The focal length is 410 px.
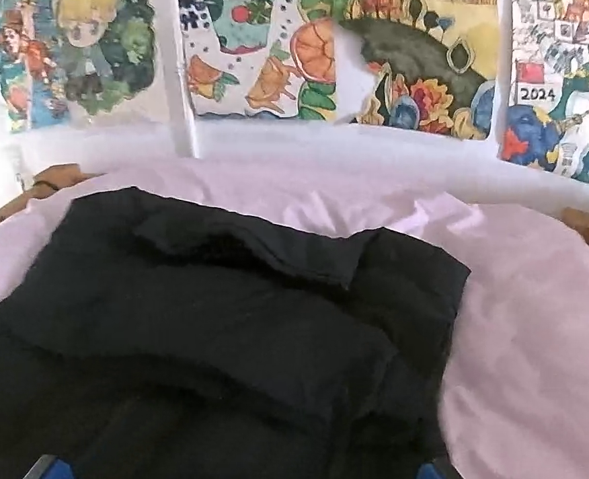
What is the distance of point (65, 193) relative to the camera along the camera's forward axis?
0.618 meters

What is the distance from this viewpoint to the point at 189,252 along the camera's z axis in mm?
430

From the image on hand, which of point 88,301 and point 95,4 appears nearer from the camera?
point 88,301

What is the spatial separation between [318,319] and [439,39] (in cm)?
49.1

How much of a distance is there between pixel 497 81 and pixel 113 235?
610 millimetres

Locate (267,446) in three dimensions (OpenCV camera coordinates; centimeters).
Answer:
(-1.8, 15.5, 28.3)

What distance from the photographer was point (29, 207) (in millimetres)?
594

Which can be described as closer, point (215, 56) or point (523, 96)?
point (523, 96)

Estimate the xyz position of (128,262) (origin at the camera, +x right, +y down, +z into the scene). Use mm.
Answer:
(-188, 21, 444)

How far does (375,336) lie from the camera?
354mm

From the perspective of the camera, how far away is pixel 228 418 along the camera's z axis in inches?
12.07

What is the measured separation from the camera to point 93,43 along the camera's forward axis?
0.702 meters

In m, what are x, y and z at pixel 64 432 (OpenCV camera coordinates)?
(-0.189, 0.151, 0.273)

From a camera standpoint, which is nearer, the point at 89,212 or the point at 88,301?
the point at 88,301

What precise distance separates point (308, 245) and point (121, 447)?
11.13 inches

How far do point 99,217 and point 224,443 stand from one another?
0.356 m

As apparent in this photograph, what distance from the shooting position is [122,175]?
0.640 m

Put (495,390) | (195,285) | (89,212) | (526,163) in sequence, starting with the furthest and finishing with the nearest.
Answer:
(526,163) > (89,212) > (195,285) > (495,390)

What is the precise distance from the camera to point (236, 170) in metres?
0.656

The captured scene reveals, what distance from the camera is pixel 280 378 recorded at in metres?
0.319

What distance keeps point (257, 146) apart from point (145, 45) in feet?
0.961

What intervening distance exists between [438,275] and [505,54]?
1.325 ft

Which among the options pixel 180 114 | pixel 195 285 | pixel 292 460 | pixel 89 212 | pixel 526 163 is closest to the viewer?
pixel 292 460
